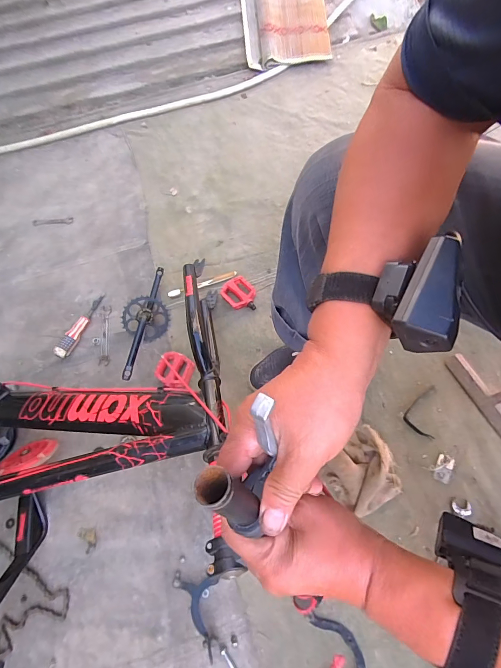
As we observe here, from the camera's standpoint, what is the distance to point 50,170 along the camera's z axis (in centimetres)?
105.3

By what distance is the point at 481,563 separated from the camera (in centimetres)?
24.3

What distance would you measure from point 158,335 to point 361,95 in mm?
976

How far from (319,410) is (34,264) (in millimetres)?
991

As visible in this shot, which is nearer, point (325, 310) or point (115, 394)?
point (325, 310)

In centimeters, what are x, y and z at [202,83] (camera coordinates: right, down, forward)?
(-16.7, -87.7, 115.3)

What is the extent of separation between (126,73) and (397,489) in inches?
59.84

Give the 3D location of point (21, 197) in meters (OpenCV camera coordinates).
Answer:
(-0.698, -0.415, 1.002)

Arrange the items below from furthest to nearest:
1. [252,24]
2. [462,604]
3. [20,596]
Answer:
1. [252,24]
2. [20,596]
3. [462,604]

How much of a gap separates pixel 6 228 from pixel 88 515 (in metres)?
0.839

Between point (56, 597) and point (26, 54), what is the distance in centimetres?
156.9

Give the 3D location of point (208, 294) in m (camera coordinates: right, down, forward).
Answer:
(-0.106, -0.097, 0.820)

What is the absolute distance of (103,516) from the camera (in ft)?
2.084

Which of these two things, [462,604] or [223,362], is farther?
[223,362]

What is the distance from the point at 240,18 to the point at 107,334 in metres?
1.221

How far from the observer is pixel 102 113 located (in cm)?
114.6

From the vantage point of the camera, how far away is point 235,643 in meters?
0.549

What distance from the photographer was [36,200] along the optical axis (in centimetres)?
99.7

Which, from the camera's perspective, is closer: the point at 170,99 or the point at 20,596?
the point at 20,596

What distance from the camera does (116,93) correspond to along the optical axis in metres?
1.158

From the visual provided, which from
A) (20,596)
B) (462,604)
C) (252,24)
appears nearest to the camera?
(462,604)

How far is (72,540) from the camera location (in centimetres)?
61.9

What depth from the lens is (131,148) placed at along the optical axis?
1.085 m
